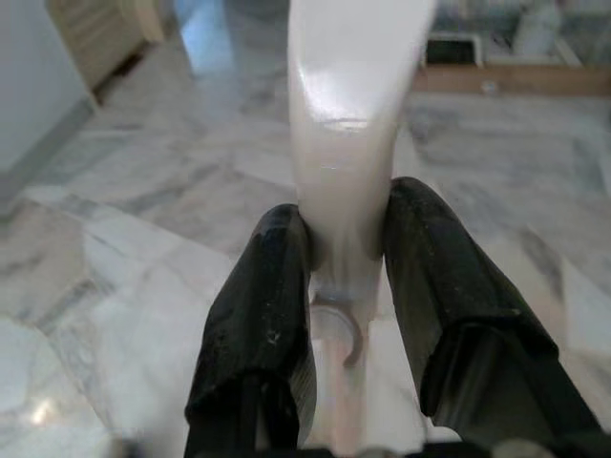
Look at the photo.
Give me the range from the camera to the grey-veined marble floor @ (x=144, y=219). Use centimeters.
Estimated at 108.6 cm.
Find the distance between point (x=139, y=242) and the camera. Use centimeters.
About 102.7 cm.
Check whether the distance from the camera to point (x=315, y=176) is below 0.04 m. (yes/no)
No
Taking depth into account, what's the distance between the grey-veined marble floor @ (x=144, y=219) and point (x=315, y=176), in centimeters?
Somewhere around 110.5 cm.
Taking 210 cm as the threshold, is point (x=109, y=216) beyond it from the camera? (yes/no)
No
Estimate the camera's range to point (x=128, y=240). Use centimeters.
About 103.5 cm.
